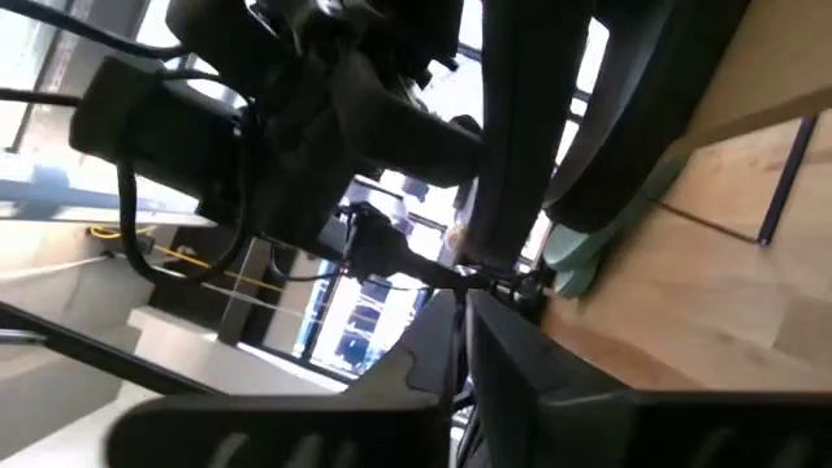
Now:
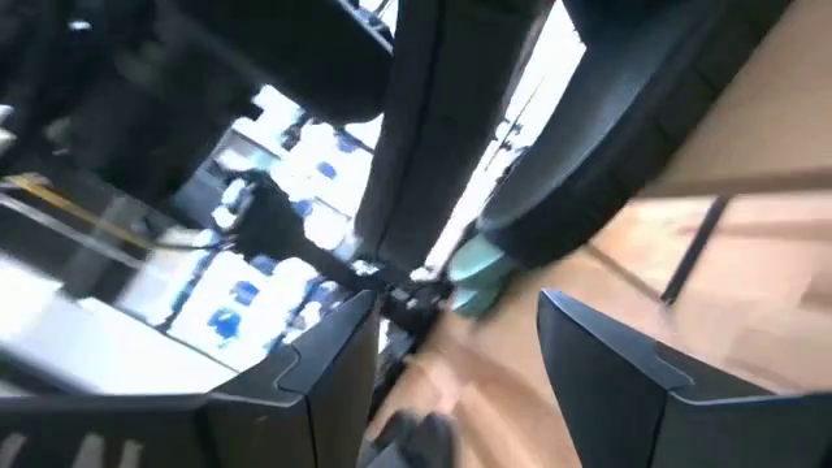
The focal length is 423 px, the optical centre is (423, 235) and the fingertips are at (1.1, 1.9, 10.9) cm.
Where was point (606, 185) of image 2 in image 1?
[641, 145]
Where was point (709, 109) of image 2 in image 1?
[720, 62]
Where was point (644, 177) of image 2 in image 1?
[675, 133]
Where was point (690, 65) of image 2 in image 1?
[687, 35]
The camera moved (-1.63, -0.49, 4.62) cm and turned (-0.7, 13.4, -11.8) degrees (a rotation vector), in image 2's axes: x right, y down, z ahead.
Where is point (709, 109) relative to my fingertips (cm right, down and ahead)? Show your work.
Match in image 1: (720, 62)
Lens distortion: small
Without the rotation = (720, 62) rotated by (0.7, -13.4, 11.8) degrees = (617, 126)
Shift in x = 617 − 709 = -92 px
Pixels from centre = 617 − 423 = 194 px
Depth = (focal length × move right − pixels from centre × move ahead) ÷ shift = (423 × (-1.63) − 194 × 4.62) ÷ (-92) = (-689.49 − 896.28) ÷ (-92) = -1585.77 ÷ (-92) = 17.2 cm
Right of the camera ≈ 11.8 cm
Down from the camera ≈ -5.2 cm
From the fingertips = (right, down, depth) − fingertips = (11.8, -5.2, 17.2) − (1.1, 1.9, 10.9) = (10.7, -7.1, 6.3) cm
Between the fingers? no
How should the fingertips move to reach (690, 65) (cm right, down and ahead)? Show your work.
Match in image 1: (687, 35)
Lens distortion: small
Without the rotation = (687, 35) rotated by (0.7, -13.4, 11.8) degrees = (597, 94)
Shift in x = 597 − 690 = -93 px
Pixels from centre = 597 − 423 = 174 px
Depth = (focal length × move right − pixels from centre × move ahead) ÷ shift = (423 × (-1.63) − 174 × 4.62) ÷ (-93) = (-689.49 − 803.88) ÷ (-93) = -1493.37 ÷ (-93) = 16.1 cm
Right of the camera ≈ 10.4 cm
Down from the camera ≈ -6.5 cm
From the fingertips = (right, down, depth) − fingertips = (10.4, -6.5, 16.1) − (1.1, 1.9, 10.9) = (9.3, -8.4, 5.2) cm
Between the fingers? no
